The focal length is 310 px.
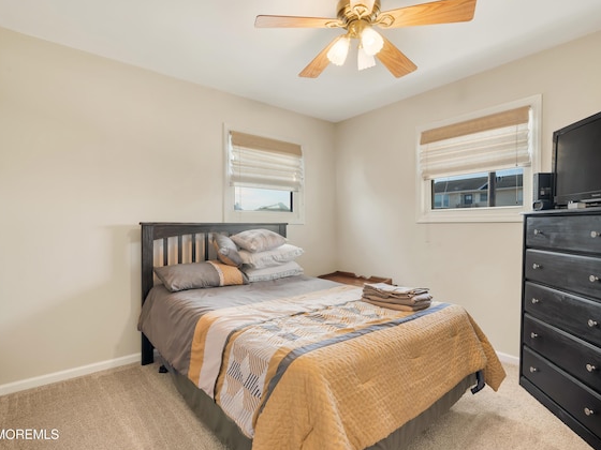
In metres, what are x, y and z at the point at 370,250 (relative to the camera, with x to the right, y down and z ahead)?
(0.85, 0.31, 3.75)

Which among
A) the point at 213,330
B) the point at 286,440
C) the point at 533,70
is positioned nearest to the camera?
the point at 286,440

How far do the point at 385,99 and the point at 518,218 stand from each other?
5.87 ft

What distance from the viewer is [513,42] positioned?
2349 mm

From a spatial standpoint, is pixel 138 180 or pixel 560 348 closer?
pixel 560 348

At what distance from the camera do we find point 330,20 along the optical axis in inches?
68.3

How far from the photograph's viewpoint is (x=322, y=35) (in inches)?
87.7

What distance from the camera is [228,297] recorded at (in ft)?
7.27

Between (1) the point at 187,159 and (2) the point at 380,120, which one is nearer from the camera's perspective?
(1) the point at 187,159

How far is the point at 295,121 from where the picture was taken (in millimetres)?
3805

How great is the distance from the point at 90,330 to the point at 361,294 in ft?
7.08

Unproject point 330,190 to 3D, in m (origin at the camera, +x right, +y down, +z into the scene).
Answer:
(0.39, -0.47, 4.17)

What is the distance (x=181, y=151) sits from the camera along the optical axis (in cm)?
291

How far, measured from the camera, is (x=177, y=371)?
1932mm

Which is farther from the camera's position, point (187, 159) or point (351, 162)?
point (351, 162)

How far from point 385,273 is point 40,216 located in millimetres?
3247

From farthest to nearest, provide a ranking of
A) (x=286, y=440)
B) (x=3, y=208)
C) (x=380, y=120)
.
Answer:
(x=380, y=120), (x=3, y=208), (x=286, y=440)

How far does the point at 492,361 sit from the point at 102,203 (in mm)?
3038

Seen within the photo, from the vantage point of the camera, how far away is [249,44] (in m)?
2.33

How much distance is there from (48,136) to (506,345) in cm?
406

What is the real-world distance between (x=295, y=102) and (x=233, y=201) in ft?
4.38

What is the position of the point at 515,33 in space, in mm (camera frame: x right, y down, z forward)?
(1534, -1368, 2237)

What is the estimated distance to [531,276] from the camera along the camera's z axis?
6.98 ft
